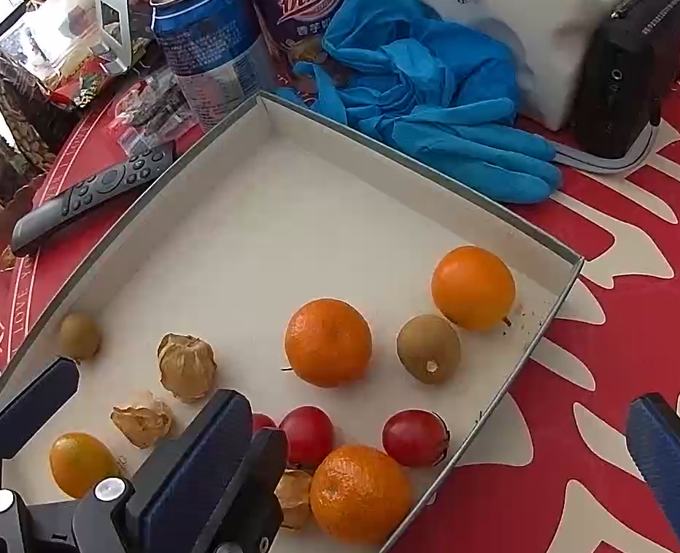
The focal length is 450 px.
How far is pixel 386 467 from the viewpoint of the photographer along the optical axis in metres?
0.144

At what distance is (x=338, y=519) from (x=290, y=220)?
0.510ft

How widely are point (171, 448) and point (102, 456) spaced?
132 millimetres

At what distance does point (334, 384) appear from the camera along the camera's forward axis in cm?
17.7

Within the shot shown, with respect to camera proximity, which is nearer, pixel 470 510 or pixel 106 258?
pixel 470 510

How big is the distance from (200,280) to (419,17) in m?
0.197

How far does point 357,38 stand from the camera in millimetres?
250

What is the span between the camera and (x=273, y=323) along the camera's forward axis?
215 millimetres

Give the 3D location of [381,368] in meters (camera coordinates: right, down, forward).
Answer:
(0.017, 0.040, 0.193)

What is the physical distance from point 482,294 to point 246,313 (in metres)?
0.115

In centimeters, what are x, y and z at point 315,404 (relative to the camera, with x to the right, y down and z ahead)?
(-1.2, 5.5, 19.1)

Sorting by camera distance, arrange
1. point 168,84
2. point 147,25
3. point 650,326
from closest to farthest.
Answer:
point 650,326
point 168,84
point 147,25

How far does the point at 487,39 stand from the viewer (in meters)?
0.213

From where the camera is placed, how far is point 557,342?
18.1 cm

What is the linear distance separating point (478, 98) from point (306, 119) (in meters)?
0.096

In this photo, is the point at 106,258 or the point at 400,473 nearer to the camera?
the point at 400,473

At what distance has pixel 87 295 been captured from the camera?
0.233 metres

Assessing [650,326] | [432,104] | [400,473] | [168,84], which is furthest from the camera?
[168,84]

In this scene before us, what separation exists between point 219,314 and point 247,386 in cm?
4.2

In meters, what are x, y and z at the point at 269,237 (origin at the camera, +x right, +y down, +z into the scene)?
(-0.038, -0.021, 0.241)

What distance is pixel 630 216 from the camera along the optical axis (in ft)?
0.658

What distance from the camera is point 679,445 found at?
65mm
